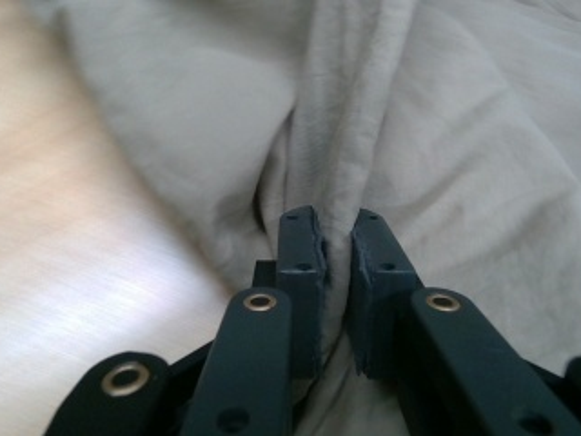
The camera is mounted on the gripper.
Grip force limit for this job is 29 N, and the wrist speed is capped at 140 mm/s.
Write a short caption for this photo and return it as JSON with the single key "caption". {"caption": "A dark gripper pinching a fold of greyish-beige fabric"}
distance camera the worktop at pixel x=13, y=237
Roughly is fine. Its depth is about 11 centimetres.
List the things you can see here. A crumpled greyish-beige cloth, a dark two-fingered gripper and a pale, shiny surface.
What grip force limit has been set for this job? The grip force limit is 29 N.
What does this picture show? A dark two-fingered gripper is holding a fold of greyish-beige fabric above a pale, shiny surface.
